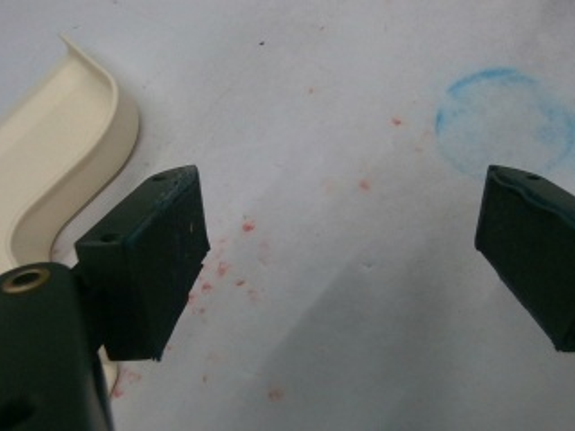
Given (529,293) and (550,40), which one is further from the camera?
(550,40)

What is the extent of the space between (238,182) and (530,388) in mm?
120

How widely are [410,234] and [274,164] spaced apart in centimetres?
6.1

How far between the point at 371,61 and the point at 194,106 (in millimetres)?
83

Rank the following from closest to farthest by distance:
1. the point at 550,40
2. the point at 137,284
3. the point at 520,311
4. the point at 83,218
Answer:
the point at 137,284
the point at 520,311
the point at 550,40
the point at 83,218

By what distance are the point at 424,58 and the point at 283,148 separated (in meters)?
0.07

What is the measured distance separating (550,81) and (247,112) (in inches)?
4.70

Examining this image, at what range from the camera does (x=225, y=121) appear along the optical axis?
17.5cm

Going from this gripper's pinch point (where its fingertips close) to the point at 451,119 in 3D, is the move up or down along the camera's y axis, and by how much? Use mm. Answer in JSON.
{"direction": "up", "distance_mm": 31}

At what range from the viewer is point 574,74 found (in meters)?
0.13

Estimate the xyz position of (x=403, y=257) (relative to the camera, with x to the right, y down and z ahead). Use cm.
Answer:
(3.8, 1.4, 12.3)

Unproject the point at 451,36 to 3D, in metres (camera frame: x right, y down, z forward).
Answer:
(0.067, -0.073, 0.154)

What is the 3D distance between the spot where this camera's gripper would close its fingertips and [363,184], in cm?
3.6

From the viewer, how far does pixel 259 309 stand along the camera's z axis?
0.435 ft

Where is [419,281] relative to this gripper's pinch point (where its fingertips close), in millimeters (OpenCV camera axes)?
(27, 25, 12)

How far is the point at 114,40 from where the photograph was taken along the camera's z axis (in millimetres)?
232

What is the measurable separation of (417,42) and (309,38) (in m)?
0.05

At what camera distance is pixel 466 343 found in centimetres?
10.7

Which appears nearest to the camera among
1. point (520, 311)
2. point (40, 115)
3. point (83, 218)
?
point (520, 311)

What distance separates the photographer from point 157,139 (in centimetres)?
18.4

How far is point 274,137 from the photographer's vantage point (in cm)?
16.2

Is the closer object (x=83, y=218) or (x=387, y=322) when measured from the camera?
(x=387, y=322)

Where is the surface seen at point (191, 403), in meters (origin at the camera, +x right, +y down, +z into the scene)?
(-0.030, 0.060, 0.127)

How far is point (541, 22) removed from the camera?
142 mm

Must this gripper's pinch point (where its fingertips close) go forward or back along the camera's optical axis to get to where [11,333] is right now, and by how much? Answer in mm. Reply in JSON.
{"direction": "back", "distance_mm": 45}

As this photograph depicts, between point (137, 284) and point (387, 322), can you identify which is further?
point (387, 322)

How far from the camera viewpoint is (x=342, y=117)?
15.5cm
